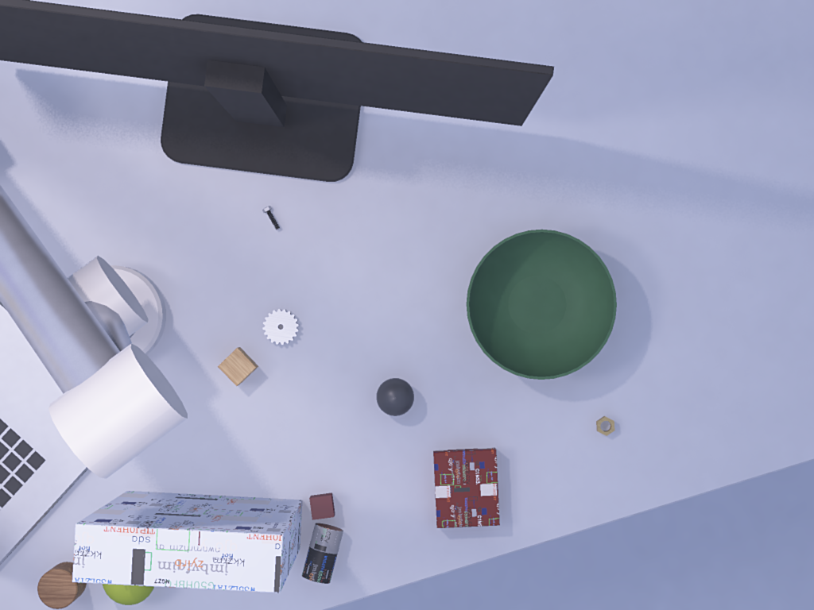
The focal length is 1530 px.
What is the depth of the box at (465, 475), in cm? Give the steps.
Real span ≈ 8.6 cm
Opposite edges: (464, 448), (468, 525)
Span in pixels = √((468 - 464)² + (525 - 448)²) = 77 px
Depth = focal length × real span / span in pixels = 1530 × 8.6 / 77 = 170.9 cm
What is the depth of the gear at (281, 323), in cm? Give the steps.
Real span ≈ 3.7 cm
Opposite edges: (281, 311), (281, 344)
Span in pixels = 344 - 311 = 33 px
Depth = focal length × real span / span in pixels = 1530 × 3.7 / 33 = 171.5 cm
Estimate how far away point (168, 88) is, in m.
1.728
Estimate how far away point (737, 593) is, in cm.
239.5
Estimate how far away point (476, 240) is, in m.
1.737
